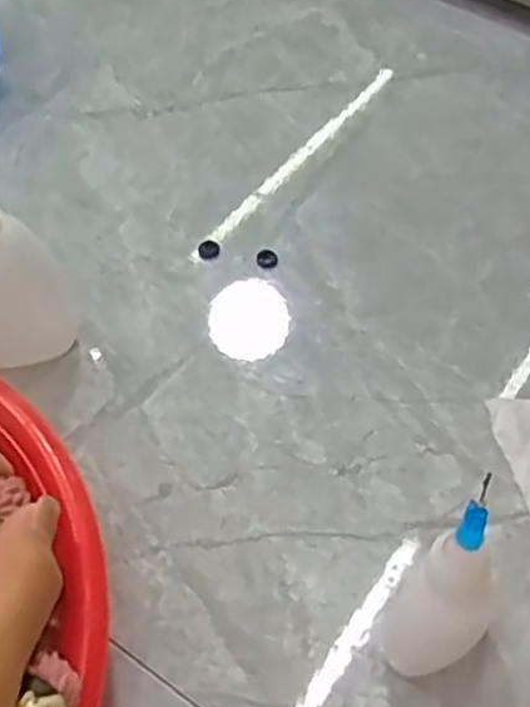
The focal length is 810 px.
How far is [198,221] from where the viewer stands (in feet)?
1.20

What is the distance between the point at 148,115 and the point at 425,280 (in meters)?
0.18

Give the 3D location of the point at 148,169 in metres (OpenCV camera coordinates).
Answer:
(-0.057, -0.089, 0.391)

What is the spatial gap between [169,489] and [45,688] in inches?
3.63

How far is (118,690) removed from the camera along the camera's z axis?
24.2 cm

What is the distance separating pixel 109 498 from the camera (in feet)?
0.93

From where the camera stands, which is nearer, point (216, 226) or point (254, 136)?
point (216, 226)

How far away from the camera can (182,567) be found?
26.5 centimetres

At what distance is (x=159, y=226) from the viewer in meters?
0.37

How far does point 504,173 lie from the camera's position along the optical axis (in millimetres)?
378

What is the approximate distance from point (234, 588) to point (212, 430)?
0.06m

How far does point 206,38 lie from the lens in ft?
1.51

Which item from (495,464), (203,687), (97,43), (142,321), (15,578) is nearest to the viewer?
(15,578)

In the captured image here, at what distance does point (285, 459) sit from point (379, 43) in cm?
26.7

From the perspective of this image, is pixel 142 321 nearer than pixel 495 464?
No

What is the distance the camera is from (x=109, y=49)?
45.6cm

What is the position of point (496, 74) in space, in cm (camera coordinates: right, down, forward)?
(12.3, -14.8, 42.7)

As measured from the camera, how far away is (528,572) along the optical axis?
0.26 m

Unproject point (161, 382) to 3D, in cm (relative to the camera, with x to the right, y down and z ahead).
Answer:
(-4.0, 1.1, 31.0)

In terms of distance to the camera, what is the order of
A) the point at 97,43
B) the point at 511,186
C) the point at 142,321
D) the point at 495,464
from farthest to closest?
the point at 97,43 → the point at 511,186 → the point at 142,321 → the point at 495,464

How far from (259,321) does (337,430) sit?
0.196ft

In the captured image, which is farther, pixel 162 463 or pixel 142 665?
pixel 162 463

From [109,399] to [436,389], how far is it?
12.4 cm
